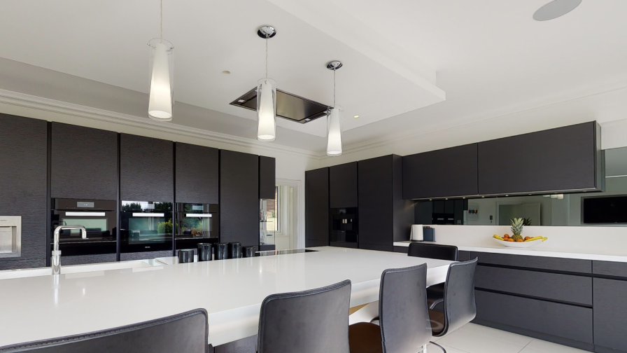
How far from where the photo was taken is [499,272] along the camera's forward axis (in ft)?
10.8

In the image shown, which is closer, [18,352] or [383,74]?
[18,352]

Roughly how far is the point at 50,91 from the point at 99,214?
131 centimetres

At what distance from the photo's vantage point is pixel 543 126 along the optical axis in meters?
3.54

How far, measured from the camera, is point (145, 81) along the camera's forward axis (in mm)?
2279

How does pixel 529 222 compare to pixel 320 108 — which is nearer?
pixel 320 108

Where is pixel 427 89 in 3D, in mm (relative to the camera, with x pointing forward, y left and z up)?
(2455, -871, 667)

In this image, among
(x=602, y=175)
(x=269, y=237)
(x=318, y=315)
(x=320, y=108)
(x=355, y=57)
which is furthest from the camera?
(x=269, y=237)

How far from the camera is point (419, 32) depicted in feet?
7.39

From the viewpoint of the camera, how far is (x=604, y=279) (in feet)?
8.84

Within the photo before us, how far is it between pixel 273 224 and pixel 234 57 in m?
3.78

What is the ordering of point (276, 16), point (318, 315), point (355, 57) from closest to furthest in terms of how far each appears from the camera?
point (318, 315) < point (276, 16) < point (355, 57)

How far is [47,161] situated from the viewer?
2943 mm

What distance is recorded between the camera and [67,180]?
303 centimetres

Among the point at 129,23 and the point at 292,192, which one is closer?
the point at 129,23

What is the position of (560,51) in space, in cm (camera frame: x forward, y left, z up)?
(252, -194, 98)

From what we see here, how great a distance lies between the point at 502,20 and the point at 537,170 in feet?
6.07

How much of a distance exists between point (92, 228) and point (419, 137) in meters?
4.14

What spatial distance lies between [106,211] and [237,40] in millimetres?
2449

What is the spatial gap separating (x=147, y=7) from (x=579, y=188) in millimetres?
3765

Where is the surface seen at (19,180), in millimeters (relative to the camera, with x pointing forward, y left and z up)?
(2795, 2565, -34)

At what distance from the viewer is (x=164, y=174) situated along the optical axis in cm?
365

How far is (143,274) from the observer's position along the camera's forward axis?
1.51 meters
